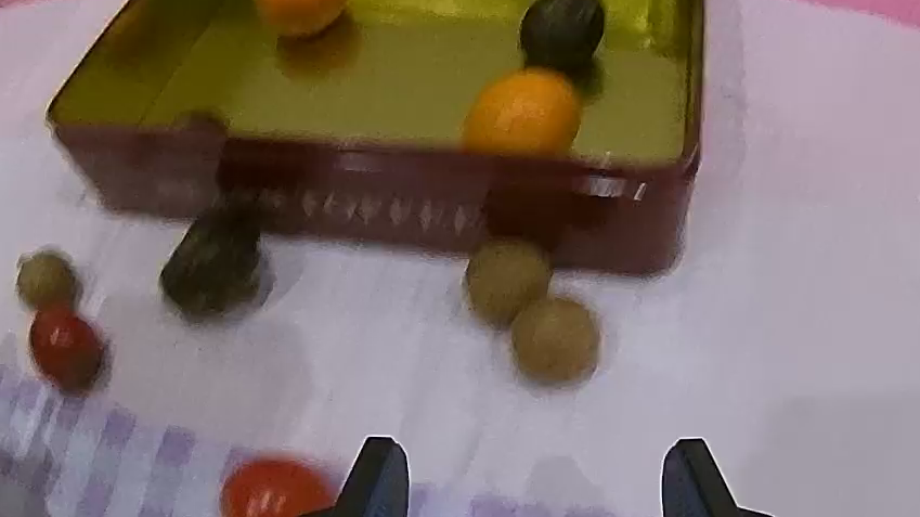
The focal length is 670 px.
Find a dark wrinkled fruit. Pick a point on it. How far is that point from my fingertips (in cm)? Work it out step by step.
Where the fingertips would meet: pixel (537, 469), depth ≈ 12.9 cm
Dark wrinkled fruit: pixel (565, 25), depth ≈ 24.3 cm
Ahead = object depth − fingertip depth = 24.3 − 12.9 = 11.4 cm
Right of the fingertips ≈ 1.2 cm
Down from the fingertips ≈ -13.6 cm
Straight-line distance = √(ahead² + right² + down²) = √(11.4² + 1.2² + (-13.6)²) = 17.8 cm
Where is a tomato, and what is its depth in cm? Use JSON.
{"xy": [263, 494], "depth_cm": 15.1}
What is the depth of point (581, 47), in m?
0.25
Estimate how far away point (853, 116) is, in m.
0.24
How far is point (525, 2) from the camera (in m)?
0.29
